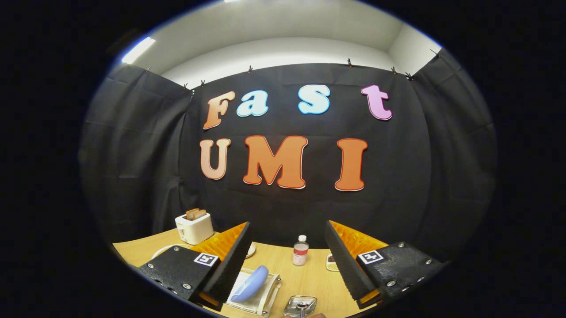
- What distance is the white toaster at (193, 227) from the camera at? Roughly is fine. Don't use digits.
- five hundred thirty-three millimetres
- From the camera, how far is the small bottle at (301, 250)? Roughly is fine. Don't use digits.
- four hundred seventy-two millimetres
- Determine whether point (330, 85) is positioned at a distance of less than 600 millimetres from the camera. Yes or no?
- no
